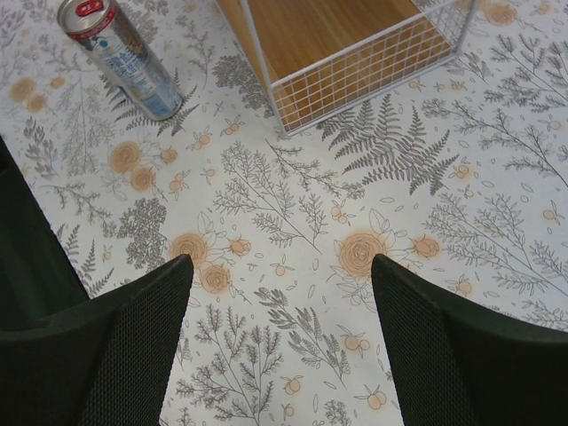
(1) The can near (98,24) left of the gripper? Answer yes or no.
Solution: Yes.
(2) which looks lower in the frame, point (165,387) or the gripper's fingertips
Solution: Point (165,387).
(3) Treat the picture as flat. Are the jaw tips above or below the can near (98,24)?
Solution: Below.
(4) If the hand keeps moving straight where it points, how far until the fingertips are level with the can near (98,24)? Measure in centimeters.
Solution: 22.5 cm.
